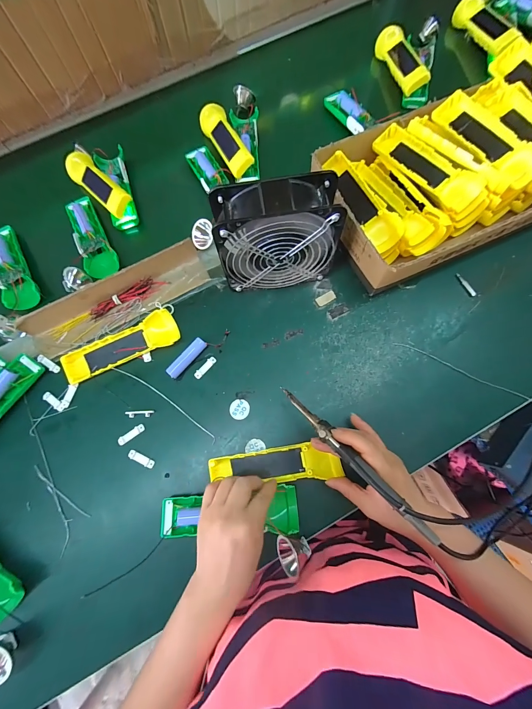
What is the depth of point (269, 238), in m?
0.346
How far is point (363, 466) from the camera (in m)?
0.294
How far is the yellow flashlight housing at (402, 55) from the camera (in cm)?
54.8
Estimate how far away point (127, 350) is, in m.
0.396
